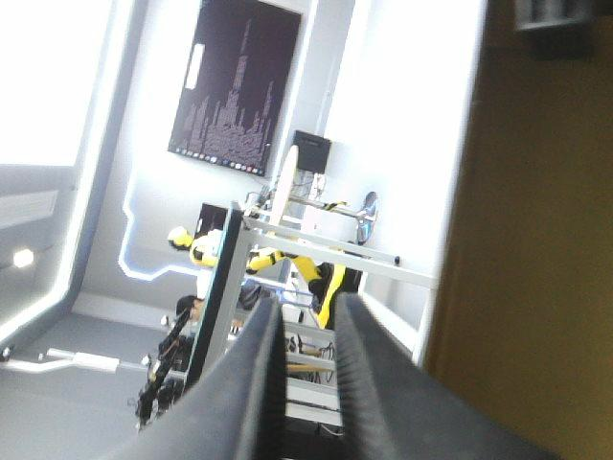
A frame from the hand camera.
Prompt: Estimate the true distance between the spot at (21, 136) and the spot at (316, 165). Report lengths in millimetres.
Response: roughly 3558 millimetres

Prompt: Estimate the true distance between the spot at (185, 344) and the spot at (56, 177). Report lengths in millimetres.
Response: roughly 3371 millimetres

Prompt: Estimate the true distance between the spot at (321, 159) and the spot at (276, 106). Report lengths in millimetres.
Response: roughly 947 millimetres

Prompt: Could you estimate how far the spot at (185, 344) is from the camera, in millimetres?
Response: roughly 2194 millimetres

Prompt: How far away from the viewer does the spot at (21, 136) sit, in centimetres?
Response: roughly 422.2 centimetres

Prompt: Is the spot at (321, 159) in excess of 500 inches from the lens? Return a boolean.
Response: false

